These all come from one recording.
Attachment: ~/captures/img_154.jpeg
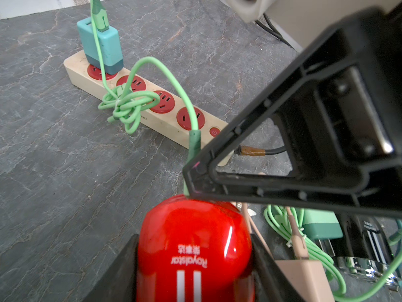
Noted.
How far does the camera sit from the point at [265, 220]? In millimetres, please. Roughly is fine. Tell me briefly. Approximately 203 mm.
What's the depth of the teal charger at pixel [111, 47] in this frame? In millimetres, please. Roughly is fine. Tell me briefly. Roughly 191 mm from the viewpoint.
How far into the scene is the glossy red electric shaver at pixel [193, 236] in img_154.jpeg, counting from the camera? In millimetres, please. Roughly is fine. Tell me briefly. Estimated at 64 mm.
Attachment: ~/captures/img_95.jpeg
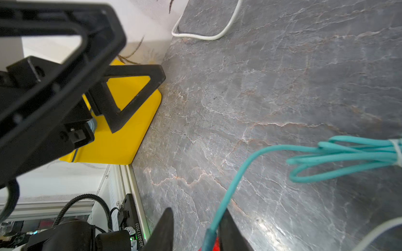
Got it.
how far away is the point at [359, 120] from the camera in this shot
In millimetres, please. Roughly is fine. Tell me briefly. The depth is 126 mm.
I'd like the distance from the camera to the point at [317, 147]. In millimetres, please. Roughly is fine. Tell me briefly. Estimated at 140 mm.
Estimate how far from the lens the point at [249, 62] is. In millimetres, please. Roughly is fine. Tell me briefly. Somewhere near 212 mm.
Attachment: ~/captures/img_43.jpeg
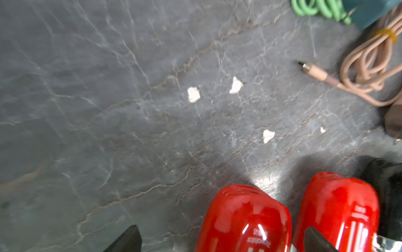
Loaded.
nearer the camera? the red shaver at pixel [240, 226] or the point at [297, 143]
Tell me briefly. The red shaver at pixel [240, 226] is closest.
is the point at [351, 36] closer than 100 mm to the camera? no
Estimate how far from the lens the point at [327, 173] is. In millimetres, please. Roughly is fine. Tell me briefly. About 121 mm from the camera.
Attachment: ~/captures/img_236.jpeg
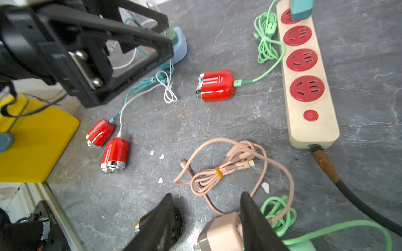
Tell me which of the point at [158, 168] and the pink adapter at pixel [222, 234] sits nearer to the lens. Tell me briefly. That's the pink adapter at pixel [222, 234].
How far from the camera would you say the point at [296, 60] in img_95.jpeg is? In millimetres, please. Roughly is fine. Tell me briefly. About 169 mm from the camera.
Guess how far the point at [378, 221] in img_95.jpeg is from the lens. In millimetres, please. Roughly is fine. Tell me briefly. 110 mm.
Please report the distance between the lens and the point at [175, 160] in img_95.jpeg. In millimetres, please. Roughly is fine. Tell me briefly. 280 mm, roughly.
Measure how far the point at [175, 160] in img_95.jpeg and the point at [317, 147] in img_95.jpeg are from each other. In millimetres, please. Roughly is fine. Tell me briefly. Somewhere around 203 mm.
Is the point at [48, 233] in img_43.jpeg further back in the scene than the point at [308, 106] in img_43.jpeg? no
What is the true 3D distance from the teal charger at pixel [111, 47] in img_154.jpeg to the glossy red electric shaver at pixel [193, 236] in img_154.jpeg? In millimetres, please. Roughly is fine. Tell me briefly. It's about 216 mm.
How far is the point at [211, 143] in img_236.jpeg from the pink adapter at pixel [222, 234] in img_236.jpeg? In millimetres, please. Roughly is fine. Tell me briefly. The distance is about 121 mm.
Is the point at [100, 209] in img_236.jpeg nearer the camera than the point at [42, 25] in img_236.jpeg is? no
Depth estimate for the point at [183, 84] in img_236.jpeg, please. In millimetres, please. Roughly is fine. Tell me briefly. Roughly 330 mm from the viewpoint.
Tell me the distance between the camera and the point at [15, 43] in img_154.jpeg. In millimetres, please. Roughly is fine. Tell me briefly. It's 243 mm away.
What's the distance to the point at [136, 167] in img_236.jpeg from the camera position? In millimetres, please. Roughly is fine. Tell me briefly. Looks like 301 mm.
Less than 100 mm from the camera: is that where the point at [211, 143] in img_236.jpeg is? no
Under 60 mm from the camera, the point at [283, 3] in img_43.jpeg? no
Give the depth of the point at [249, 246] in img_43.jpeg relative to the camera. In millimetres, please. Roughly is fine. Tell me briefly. 87 mm, roughly.
